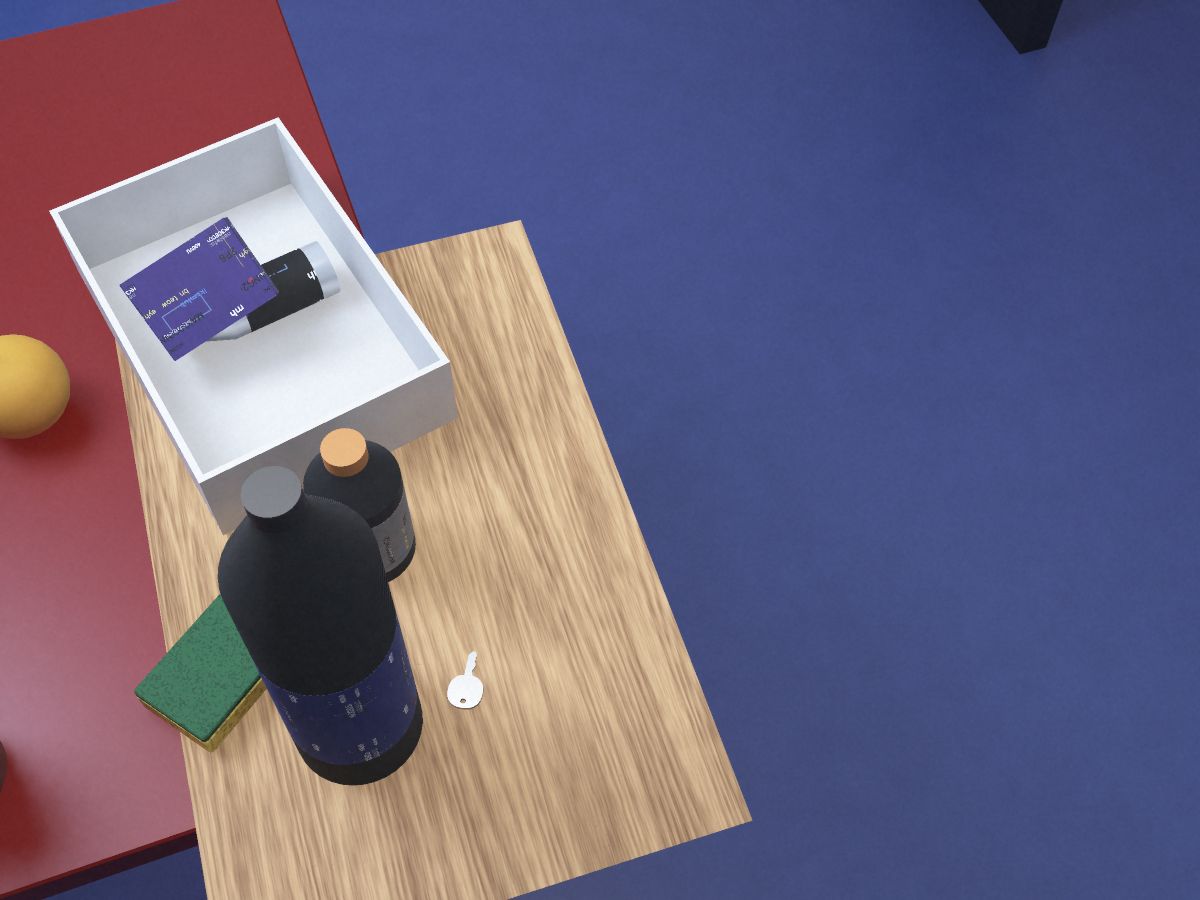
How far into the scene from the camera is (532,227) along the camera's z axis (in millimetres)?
2323

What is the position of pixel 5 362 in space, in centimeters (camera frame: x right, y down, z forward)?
(-44.1, -6.5, 102.0)

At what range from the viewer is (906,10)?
2.625m

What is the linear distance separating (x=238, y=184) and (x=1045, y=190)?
5.336 ft

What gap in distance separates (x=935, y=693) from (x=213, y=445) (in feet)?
3.796

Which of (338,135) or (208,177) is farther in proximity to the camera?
(338,135)

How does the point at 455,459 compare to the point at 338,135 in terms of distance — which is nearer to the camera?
the point at 455,459

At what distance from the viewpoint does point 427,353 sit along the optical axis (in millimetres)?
1050

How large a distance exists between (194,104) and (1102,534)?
1405 mm

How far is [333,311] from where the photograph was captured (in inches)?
44.77

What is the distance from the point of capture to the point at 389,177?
2382 millimetres

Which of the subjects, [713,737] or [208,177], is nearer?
[713,737]

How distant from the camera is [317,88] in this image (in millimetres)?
2500

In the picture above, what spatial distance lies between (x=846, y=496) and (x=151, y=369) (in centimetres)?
119.3

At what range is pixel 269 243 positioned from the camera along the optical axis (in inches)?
46.32

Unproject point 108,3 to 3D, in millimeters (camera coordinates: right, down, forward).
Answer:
(-937, -851, 2620)

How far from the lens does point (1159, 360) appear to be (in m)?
2.181
